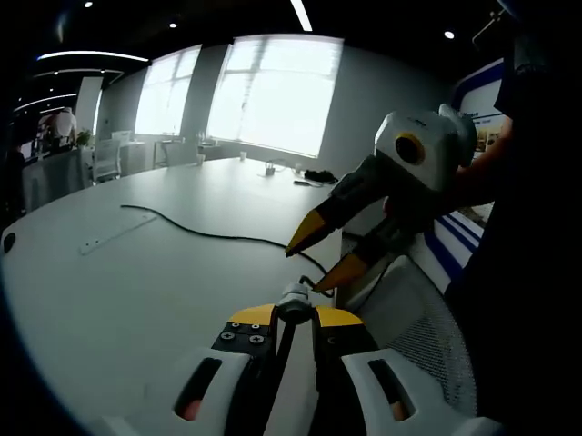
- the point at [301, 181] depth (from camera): 148.5 cm.
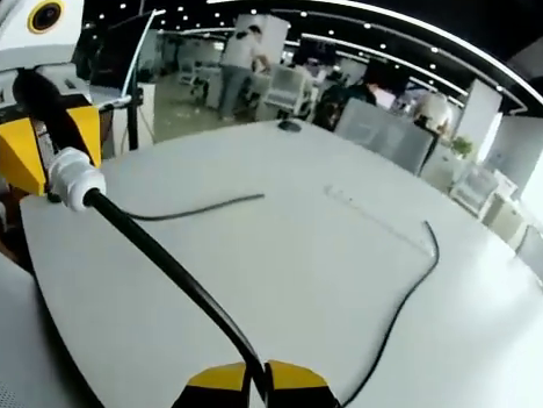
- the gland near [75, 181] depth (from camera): 7.8 cm.
